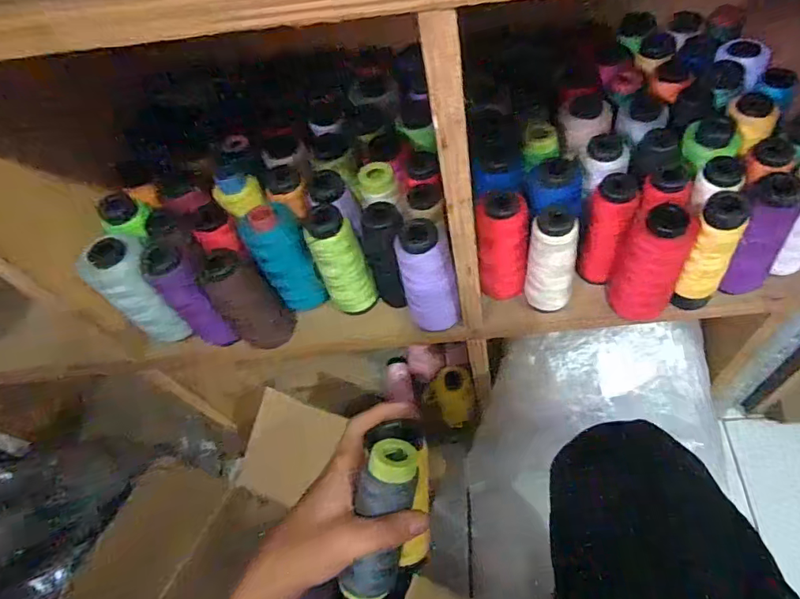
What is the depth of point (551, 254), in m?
0.410
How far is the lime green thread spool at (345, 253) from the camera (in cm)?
44.7
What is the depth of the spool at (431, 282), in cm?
42.0
